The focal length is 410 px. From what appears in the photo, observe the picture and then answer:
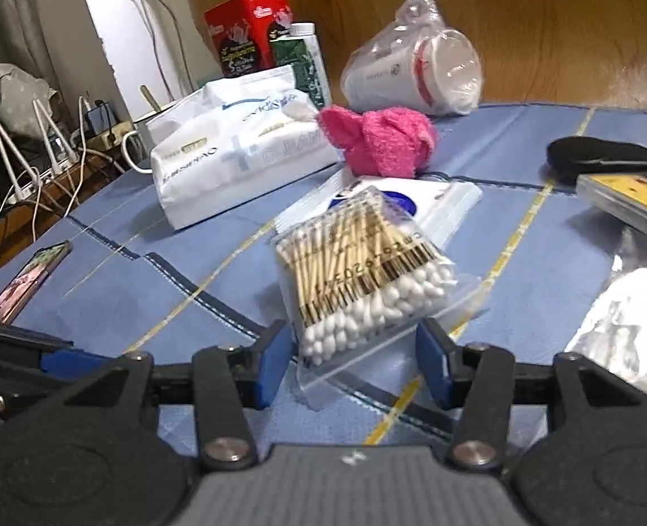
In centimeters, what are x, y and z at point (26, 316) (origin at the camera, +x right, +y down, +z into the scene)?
(-27.7, 5.5, 31.7)

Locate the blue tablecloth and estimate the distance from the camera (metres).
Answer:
(194, 285), 0.262 metres

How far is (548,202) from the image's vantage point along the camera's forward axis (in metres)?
0.213

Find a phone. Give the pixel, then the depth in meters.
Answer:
(28, 282), 0.374 meters

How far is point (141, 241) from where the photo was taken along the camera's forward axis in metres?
0.354

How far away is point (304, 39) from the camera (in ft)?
1.428

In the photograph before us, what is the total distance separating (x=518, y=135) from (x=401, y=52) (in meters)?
0.163

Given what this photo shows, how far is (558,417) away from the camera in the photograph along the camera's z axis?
0.221ft

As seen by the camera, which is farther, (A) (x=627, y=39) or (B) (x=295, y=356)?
(A) (x=627, y=39)

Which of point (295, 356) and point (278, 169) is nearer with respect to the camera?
point (295, 356)

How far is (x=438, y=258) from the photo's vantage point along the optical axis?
0.541 ft

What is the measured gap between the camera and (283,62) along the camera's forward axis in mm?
453

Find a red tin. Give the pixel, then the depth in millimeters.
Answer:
(247, 29), 450 millimeters

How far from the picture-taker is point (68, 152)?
718 mm

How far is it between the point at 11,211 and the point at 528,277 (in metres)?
0.818

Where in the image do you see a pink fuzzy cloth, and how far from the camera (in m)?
(382, 141), 0.264 m

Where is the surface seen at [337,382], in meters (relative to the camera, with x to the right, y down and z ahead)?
(0.005, 0.049, 0.166)

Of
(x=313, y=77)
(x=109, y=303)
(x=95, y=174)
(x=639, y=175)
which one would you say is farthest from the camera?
(x=95, y=174)

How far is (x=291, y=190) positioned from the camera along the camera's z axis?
12.49 inches

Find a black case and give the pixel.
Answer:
(606, 158)

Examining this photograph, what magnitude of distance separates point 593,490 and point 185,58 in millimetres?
887

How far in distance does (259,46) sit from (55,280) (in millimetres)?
355
